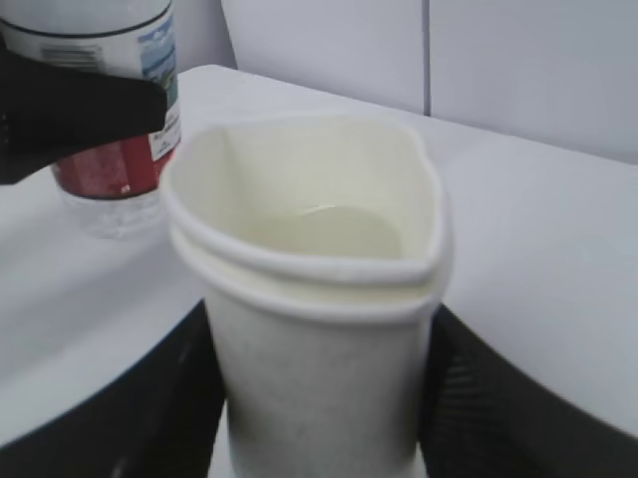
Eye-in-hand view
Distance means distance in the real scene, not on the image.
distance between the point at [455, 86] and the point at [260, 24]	11.3 inches
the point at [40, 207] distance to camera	18.1 inches
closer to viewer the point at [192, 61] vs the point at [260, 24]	The point at [260, 24]
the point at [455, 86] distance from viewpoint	17.0 inches
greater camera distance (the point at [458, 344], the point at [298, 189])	The point at [298, 189]
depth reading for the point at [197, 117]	23.0 inches
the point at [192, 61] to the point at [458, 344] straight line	30.3 inches
